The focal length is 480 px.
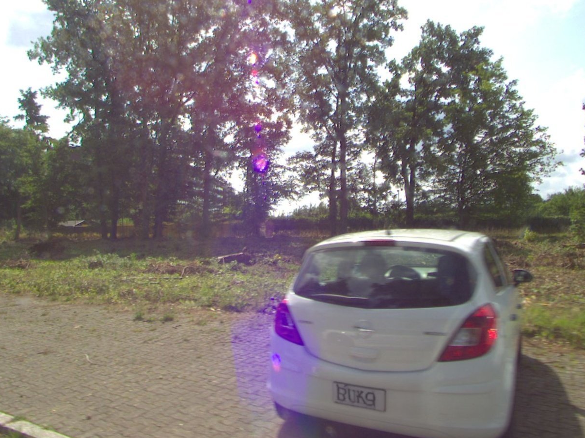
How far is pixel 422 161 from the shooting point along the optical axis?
160ft

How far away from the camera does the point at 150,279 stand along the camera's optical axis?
12.7 meters

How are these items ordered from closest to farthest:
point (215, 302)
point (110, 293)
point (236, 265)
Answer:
point (215, 302)
point (110, 293)
point (236, 265)

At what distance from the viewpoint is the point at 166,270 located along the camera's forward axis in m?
15.3

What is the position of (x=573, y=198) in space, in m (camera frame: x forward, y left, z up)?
(53.69, -30.30, 2.13)

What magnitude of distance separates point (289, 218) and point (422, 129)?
16.7m

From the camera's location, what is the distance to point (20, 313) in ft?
28.0

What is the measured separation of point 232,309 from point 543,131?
1661 inches

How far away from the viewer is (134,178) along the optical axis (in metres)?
48.1

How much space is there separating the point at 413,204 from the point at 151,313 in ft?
132

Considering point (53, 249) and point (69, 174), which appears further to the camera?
point (69, 174)

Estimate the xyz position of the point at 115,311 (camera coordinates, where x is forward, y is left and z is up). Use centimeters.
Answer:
(852, 326, -164)

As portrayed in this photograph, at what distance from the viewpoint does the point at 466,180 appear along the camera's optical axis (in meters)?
42.9

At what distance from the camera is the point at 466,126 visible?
141 feet

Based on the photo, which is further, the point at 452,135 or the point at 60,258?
the point at 452,135

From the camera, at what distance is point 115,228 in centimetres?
4821

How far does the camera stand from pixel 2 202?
65.9 m

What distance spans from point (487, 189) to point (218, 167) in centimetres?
2392

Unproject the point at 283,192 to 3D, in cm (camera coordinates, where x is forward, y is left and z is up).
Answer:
(4585, 96, 247)

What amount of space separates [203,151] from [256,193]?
1114 centimetres

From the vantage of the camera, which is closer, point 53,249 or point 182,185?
point 53,249

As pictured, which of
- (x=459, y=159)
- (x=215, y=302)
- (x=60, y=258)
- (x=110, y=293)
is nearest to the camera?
(x=215, y=302)

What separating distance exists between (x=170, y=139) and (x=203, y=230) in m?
8.87
